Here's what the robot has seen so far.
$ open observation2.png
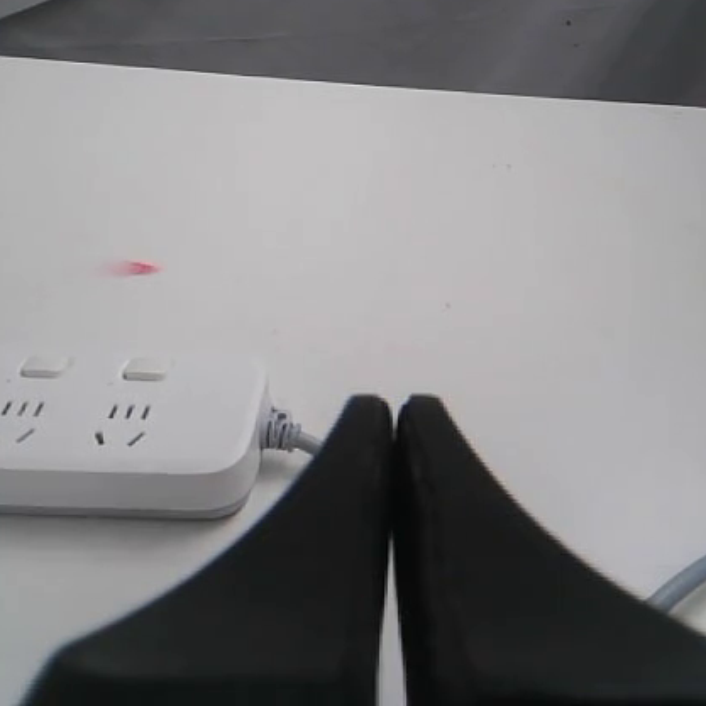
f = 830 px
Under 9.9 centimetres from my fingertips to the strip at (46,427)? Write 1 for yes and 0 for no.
0
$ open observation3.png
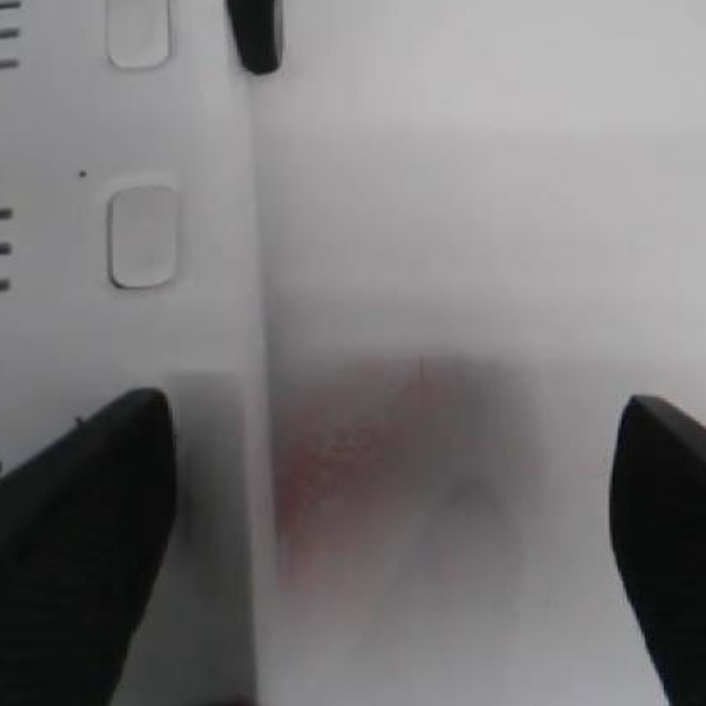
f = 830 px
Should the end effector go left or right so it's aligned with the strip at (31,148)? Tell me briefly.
I'd say left.
